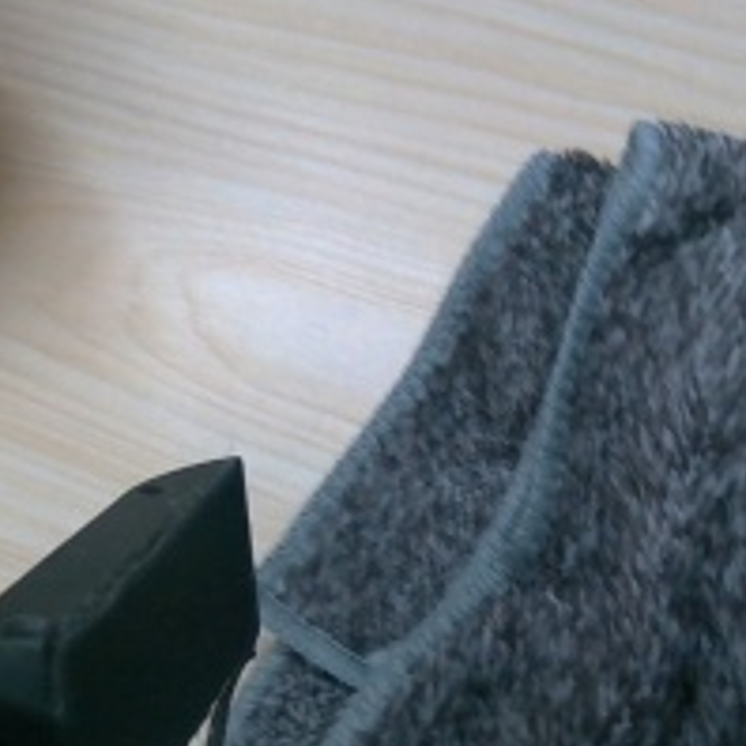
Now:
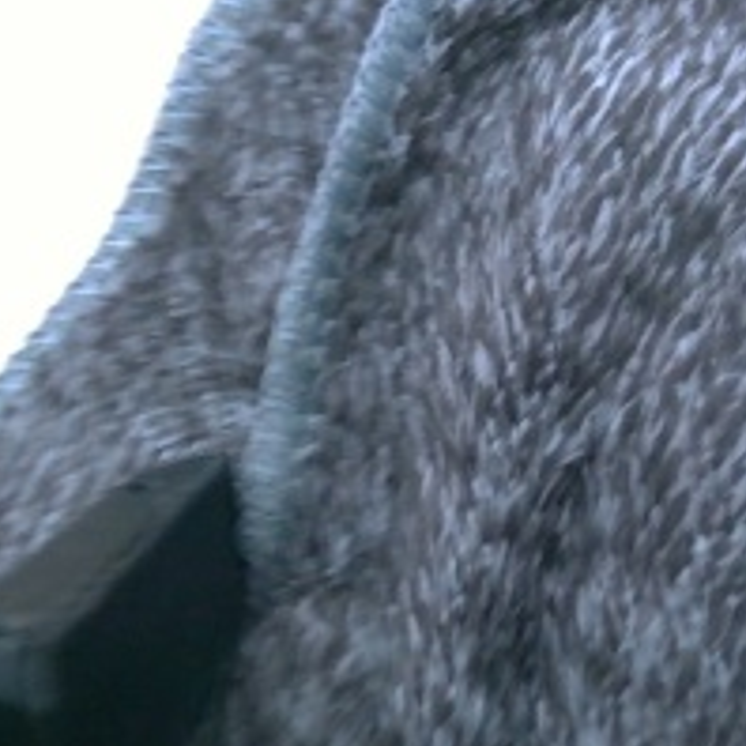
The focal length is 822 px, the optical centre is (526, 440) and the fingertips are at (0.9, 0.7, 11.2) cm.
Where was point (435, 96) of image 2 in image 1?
[624, 279]
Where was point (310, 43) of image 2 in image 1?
[544, 250]
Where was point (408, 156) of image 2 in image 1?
[610, 314]
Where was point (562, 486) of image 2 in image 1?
[713, 510]
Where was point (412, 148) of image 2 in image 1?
[612, 310]
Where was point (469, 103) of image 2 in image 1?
[646, 285]
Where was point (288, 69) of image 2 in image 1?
[532, 266]
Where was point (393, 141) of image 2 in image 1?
[602, 304]
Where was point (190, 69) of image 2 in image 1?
[472, 265]
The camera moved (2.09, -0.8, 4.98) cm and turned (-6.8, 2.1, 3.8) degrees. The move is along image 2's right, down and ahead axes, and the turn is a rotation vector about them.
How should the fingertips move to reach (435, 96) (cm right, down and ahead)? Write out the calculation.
Match in image 1: (624, 279)
Lens distortion: small
With the camera's turn undone = (624, 279) rotated by (6.8, -2.1, -3.8) degrees = (582, 170)
Disparity in x = 582 − 435 = 147 px
Pixels from centre = 582 − 526 = 56 px
Depth = (focal length × move right − pixels from centre × move ahead) / disparity = (822 × 2.09 − 56 × 4.98) / 147 = (1717.98 − 278.88) / 147 = 1439.1 / 147 = 9.8 cm
Right of the camera = (x − centre x) × depth / focal length = (435 − 526) × 9.8 / 822 = -1.1 cm
Down from the camera = (y − centre y) × depth / focal length = (96 − 440) × 9.8 / 822 = -4.1 cm
Offset = (right, down, depth) − fingertips = (-1.1, -4.1, 9.8) − (0.9, 0.7, 11.2) = (-2.0, -4.8, -1.4) cm
Between the fingers? no
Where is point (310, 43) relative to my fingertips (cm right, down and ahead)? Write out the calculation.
Match in image 1: (544, 250)
Lens distortion: small
With the camera's turn undone = (544, 250) rotated by (6.8, -2.1, -3.8) degrees = (498, 144)
Disparity in x = 498 − 310 = 188 px
Pixels from centre = 498 − 526 = -28 px
Depth = (focal length × move right − pixels from centre × move ahead) / disparity = (822 × 2.09 − (-28) × 4.98) / 188 = (1717.98 − (-139.44)) / 188 = 1857.42 / 188 = 9.9 cm
Right of the camera = (x − centre x) × depth / focal length = (310 − 526) × 9.9 / 822 = -2.6 cm
Down from the camera = (y − centre y) × depth / focal length = (43 − 440) × 9.9 / 822 = -4.8 cm
Offset = (right, down, depth) − fingertips = (-2.6, -4.8, 9.9) − (0.9, 0.7, 11.2) = (-3.5, -5.5, -1.3) cm
Between the fingers? no
